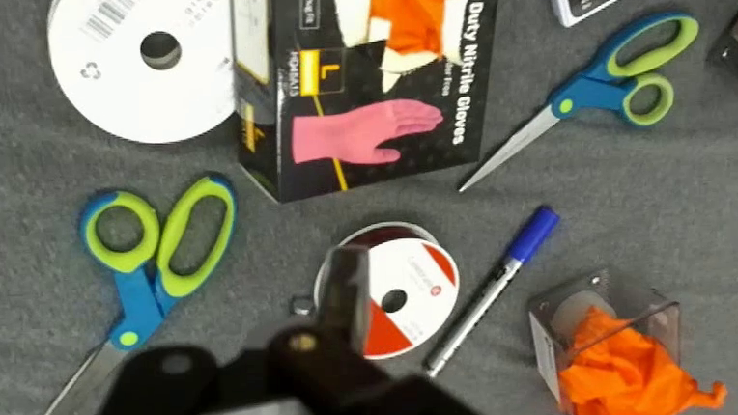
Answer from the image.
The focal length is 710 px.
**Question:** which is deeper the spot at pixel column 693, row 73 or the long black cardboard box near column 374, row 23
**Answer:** The spot at pixel column 693, row 73

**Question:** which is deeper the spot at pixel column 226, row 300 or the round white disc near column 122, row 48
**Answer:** The spot at pixel column 226, row 300

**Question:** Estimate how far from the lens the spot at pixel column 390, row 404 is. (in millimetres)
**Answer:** About 92 mm

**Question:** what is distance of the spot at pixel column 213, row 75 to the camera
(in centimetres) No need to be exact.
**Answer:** About 38 cm

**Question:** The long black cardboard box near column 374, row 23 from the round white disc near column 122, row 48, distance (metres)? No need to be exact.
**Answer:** About 0.12 m

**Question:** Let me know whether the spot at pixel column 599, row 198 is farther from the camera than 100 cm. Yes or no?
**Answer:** No

